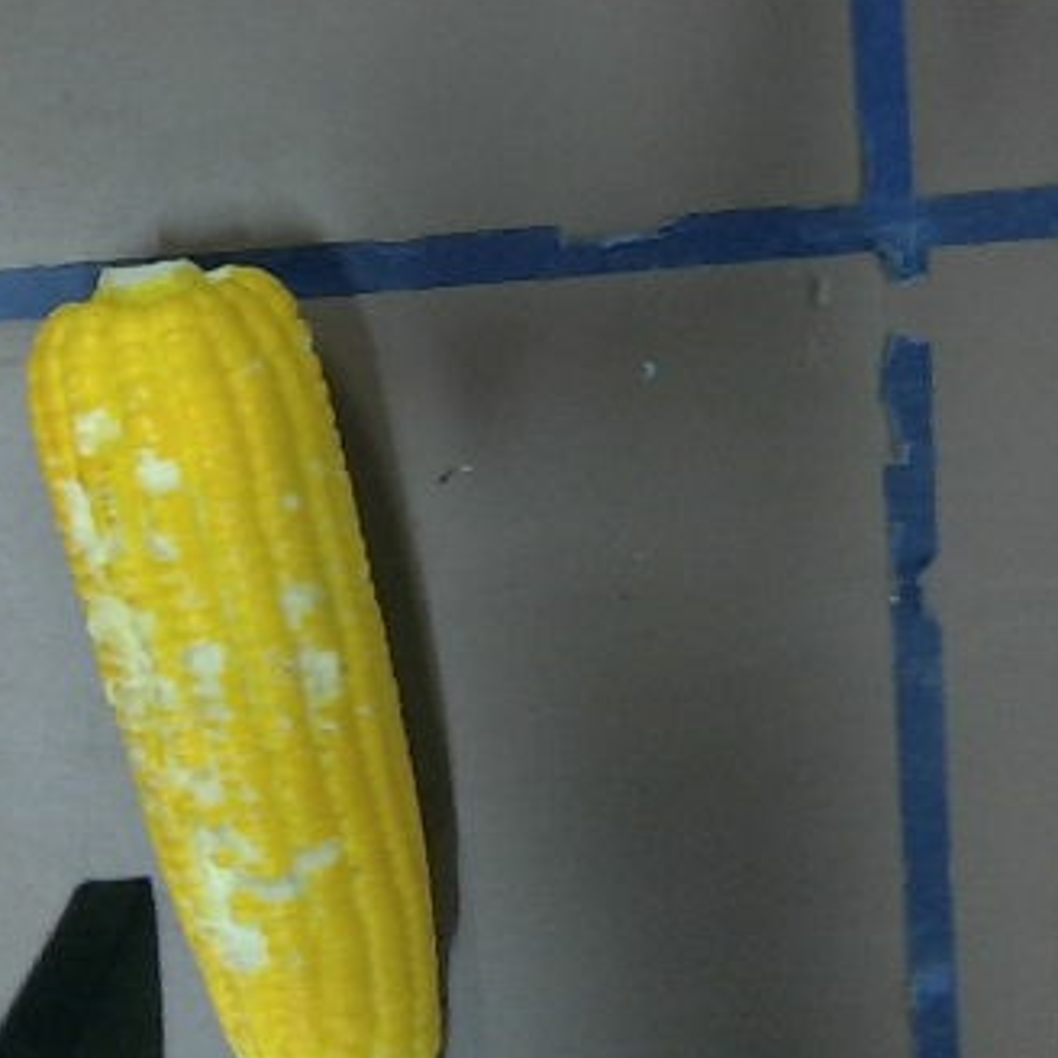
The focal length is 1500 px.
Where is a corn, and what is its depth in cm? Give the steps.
Position in the image: (237, 691)
Opposite edges: (124, 740), (394, 677)
Size in pixels = sqrt((394 - 124)**2 + (740 - 677)**2) = 277 px
Real size ~ 4.7 cm
Distance from the camera = focal length * real size / size in pixels = 1500 * 4.7 / 277 = 25.5 cm
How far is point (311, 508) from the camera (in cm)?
25.0
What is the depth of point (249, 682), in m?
0.245
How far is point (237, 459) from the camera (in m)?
0.240
